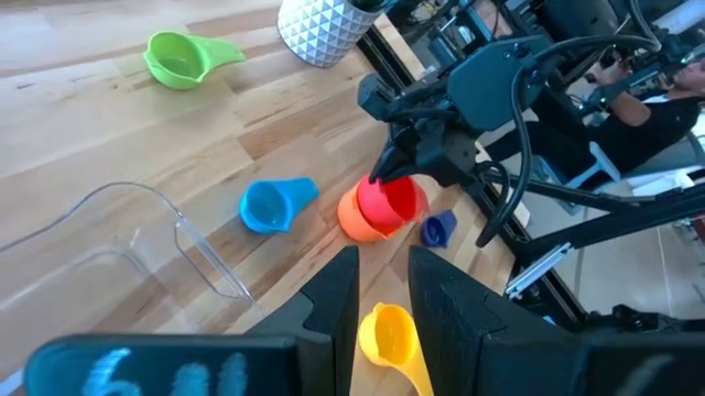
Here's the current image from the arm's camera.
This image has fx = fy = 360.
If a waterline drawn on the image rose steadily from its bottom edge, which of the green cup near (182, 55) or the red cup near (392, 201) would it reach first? the red cup
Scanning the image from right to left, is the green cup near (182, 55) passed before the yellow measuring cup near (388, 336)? no
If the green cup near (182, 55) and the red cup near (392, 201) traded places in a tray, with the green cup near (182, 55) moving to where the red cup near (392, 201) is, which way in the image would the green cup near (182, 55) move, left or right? right
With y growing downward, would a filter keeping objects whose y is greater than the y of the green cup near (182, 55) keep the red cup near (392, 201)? yes
